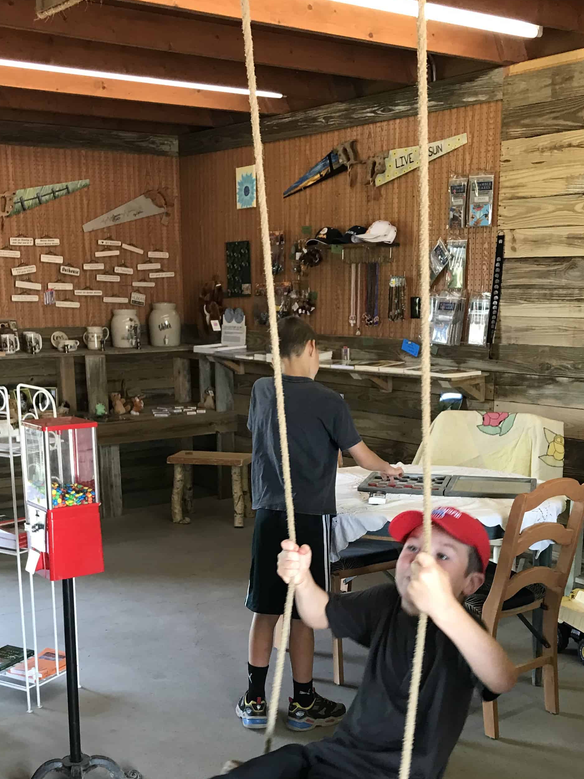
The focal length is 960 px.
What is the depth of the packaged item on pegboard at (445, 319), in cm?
571.1
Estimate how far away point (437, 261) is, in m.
5.766
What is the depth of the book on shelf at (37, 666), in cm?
402.0
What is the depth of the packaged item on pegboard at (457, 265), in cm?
567.2
